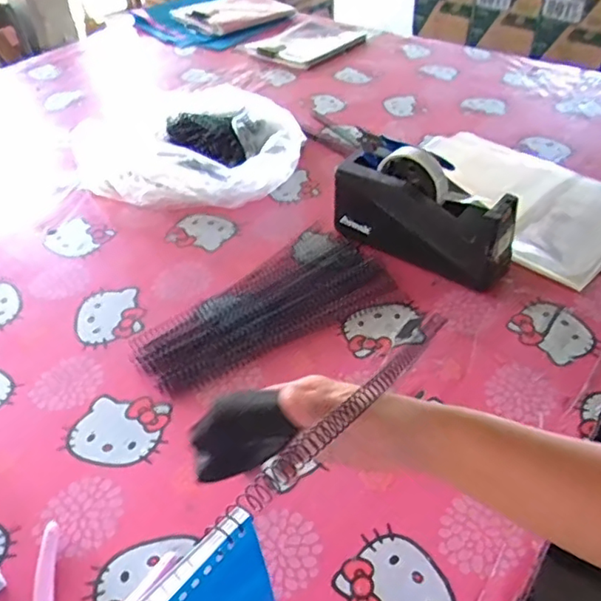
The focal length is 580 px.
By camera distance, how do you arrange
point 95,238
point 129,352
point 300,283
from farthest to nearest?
point 95,238 → point 300,283 → point 129,352

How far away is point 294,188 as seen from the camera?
0.81 m

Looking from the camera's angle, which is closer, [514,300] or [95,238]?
[514,300]

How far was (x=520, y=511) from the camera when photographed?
370mm

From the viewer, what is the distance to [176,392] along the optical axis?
542mm

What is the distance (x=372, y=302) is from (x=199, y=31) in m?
0.92

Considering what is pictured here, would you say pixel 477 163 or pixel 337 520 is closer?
pixel 337 520

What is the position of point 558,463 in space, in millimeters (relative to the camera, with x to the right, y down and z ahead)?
(163, 103, 361)

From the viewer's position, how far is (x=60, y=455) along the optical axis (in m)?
0.50

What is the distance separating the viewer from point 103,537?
441mm

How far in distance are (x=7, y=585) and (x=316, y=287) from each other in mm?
388

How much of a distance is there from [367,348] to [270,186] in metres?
0.27

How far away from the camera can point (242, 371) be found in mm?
567

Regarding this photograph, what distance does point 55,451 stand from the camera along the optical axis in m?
0.50

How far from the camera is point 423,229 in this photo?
63.4 centimetres

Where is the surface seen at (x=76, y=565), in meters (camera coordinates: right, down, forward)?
(-0.164, 0.194, 0.423)

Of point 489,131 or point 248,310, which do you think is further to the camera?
point 489,131

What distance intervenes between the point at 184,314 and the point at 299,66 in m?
0.68

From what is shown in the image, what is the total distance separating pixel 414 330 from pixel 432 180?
6.42 inches

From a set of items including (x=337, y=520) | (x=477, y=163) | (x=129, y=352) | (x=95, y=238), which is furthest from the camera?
(x=477, y=163)

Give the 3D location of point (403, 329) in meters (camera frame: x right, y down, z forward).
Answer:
(0.106, 0.030, 0.593)

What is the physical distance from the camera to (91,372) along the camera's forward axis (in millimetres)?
567

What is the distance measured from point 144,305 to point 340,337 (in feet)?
0.71
